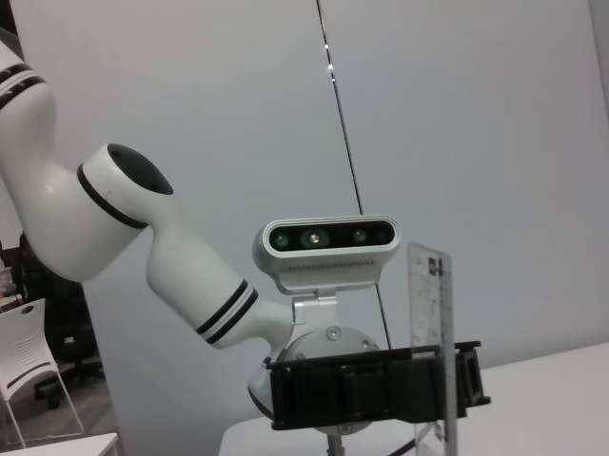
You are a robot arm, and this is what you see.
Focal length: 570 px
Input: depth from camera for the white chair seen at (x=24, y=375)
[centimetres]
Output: 253.7 centimetres
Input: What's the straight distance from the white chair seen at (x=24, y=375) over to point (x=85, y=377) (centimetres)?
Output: 188.3 centimetres
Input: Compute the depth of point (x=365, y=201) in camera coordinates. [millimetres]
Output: 818 millimetres
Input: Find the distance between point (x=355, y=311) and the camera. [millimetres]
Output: 834 millimetres
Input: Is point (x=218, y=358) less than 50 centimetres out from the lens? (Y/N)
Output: N
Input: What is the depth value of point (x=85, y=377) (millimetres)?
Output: 4313 millimetres
